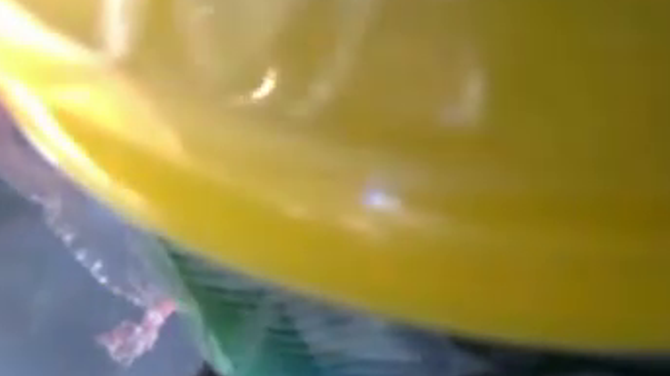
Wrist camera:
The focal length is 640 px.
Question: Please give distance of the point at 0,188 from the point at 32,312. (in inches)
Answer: 3.1 inches.

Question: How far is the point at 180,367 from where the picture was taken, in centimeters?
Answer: 26.5 centimeters.

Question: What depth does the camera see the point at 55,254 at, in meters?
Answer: 0.308 meters.

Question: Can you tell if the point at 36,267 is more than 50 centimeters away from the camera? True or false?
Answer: False.

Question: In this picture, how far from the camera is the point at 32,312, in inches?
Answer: 11.5 inches.

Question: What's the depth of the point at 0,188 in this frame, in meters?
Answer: 0.337 meters.

